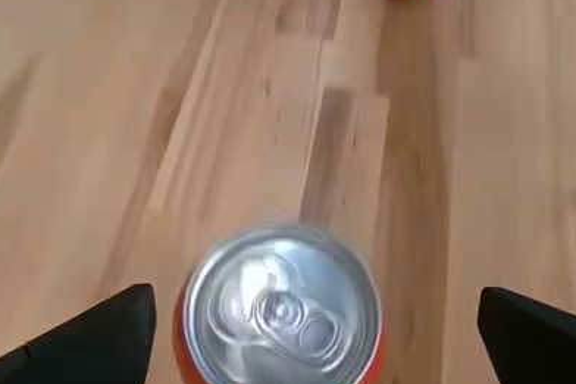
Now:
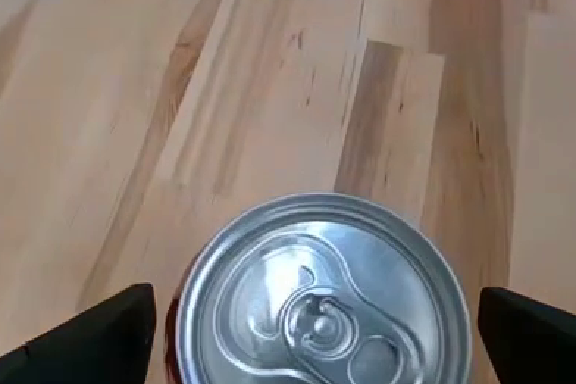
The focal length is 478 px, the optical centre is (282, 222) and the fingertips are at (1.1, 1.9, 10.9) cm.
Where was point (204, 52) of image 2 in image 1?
[186, 101]
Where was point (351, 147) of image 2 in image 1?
[314, 177]
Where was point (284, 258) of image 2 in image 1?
[256, 267]
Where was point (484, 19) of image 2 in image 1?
[422, 65]
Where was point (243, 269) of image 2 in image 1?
[227, 275]
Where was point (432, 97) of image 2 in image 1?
[380, 133]
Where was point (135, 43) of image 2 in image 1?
[126, 95]
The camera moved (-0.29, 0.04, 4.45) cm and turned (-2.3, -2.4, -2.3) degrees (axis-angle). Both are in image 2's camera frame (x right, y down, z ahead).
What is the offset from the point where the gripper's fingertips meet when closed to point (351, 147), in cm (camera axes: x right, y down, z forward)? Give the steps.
In image 1: (314, 177)
Lens distortion: small, but the parallax is too slight for a reliable depth
Depth by eye ≈ 24.4 cm
Right of the camera = (x - centre x) · depth / focal length = (351 - 282) · 24.4 / 478 = 3.5 cm
Down from the camera = (y - centre y) · depth / focal length = (147 - 222) · 24.4 / 478 = -3.8 cm
Offset = (right, down, depth) - fingertips = (3.5, -3.8, 24.4) - (1.1, 1.9, 10.9) = (2.4, -5.7, 13.5) cm
Between the fingers? no
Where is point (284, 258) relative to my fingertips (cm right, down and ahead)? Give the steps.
In image 1: (256, 267)
Lens distortion: small
Without the rotation = (256, 267) rotated by (2.3, 2.4, 2.3) degrees = (275, 247)
Disparity in y = 247 - 258 = -11 px
Pixels from centre = 247 - 222 = 25 px
Depth = (focal length · move down - pixels from centre · move ahead) / disparity = (478 · 0.04 - 25 · 4.45) / (-11) = (19.12 - 111.25) / (-11) = -92.13 / (-11) = 8.4 cm
Right of the camera = (x - centre x) · depth / focal length = (284 - 282) · 8.4 / 478 = 0.0 cm
Down from the camera = (y - centre y) · depth / focal length = (258 - 222) · 8.4 / 478 = 0.6 cm
Offset = (right, down, depth) - fingertips = (0.0, 0.6, 8.4) - (1.1, 1.9, 10.9) = (-1.1, -1.3, -2.5) cm
Between the fingers? no
